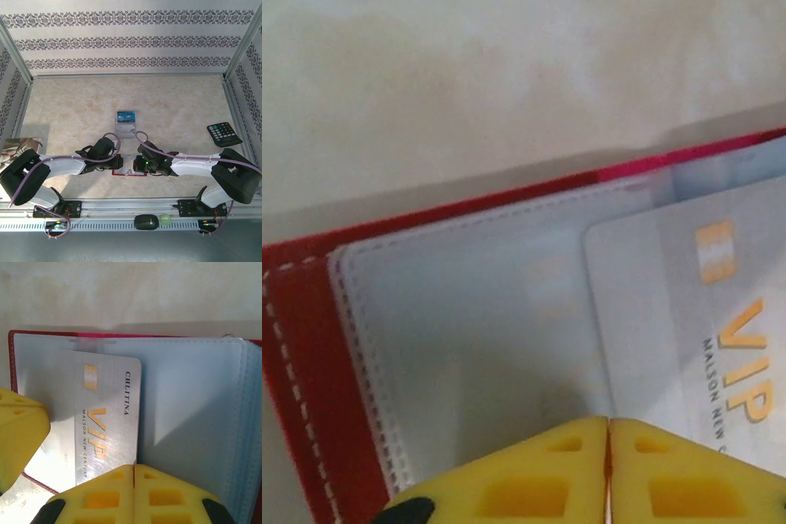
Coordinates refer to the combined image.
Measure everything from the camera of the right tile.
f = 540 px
What side-to-side motion aligns the claw with the silver VIP credit card at (723, 326)?
2.3 cm to the right.
Find the depth of the silver VIP credit card at (723, 326).
10.6 cm.
In the gripper's frame of reference, is the silver VIP credit card at (723, 326) up or down from the jaws' axis, and how much?
1.1 cm up.
